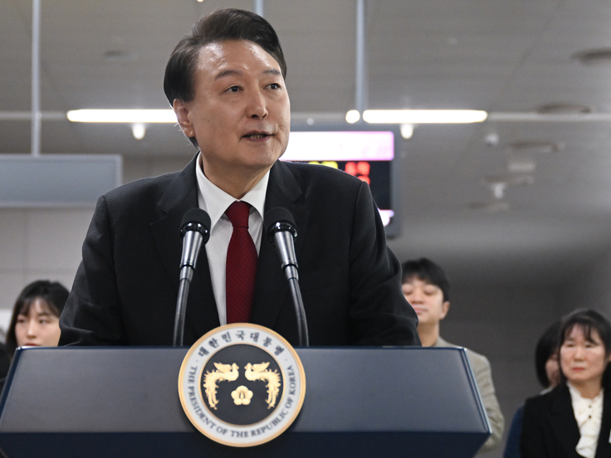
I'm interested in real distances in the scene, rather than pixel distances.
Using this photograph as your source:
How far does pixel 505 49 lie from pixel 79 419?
7.07m

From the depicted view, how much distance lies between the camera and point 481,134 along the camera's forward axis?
33.3 ft

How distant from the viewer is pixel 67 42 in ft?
25.5

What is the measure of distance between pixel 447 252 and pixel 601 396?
12.1 m

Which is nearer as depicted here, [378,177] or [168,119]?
[378,177]

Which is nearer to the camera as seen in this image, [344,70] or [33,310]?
[33,310]

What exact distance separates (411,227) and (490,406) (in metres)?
10.4

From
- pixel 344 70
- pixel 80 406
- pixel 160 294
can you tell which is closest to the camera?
pixel 80 406

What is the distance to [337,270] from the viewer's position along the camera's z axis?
165cm

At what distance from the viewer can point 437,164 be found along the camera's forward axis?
11.2m

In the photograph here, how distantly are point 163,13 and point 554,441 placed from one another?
4013mm

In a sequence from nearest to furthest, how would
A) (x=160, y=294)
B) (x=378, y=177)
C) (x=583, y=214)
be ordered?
(x=160, y=294), (x=378, y=177), (x=583, y=214)

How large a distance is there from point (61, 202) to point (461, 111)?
166 inches

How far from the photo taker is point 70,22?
7.42 m

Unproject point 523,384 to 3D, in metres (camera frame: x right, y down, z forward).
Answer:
(3.39, 2.42, 19.69)

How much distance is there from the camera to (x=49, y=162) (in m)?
6.10

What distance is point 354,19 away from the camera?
7.47m

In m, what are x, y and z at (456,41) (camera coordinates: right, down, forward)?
(0.92, -1.15, 7.80)

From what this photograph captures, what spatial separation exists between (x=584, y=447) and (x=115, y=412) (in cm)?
323

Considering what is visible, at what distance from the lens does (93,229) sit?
67.4 inches

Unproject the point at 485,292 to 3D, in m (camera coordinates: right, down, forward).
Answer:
(2.79, 0.99, 19.67)

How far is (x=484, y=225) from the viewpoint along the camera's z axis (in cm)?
1433

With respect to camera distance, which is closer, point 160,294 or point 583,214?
point 160,294
